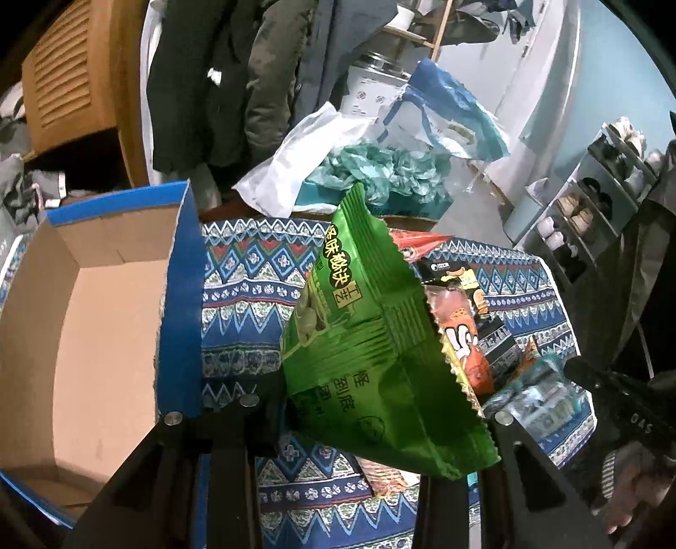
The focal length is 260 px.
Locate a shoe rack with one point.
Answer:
[592,202]

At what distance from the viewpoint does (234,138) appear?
16.29 inches

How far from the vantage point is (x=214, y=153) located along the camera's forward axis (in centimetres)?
43.1

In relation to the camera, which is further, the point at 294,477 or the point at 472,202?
the point at 472,202

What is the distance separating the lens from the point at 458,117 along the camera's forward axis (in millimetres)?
349

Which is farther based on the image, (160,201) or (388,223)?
(388,223)

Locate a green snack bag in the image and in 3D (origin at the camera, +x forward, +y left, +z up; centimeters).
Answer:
[363, 338], at (6.3, -0.7, -1.3)

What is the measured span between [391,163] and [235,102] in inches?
12.45

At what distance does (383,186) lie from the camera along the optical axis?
38.9 cm

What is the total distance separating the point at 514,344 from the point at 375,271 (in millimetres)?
335

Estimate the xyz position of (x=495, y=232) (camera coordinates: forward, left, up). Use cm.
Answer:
(117.3, -84.7, 27.4)

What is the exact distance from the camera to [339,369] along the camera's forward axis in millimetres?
67

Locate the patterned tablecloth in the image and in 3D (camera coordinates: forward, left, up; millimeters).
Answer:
(249, 295), at (257, 89, -12)

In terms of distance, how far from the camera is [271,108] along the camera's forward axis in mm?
360

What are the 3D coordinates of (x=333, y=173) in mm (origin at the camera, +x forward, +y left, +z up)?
(416, 4, 189)

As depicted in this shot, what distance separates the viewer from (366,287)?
0.064 meters

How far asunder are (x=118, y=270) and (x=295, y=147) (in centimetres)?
34.6

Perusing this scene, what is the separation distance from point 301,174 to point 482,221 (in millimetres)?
1164

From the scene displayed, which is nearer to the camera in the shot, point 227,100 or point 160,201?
point 160,201

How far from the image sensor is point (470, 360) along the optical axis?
23.1 cm
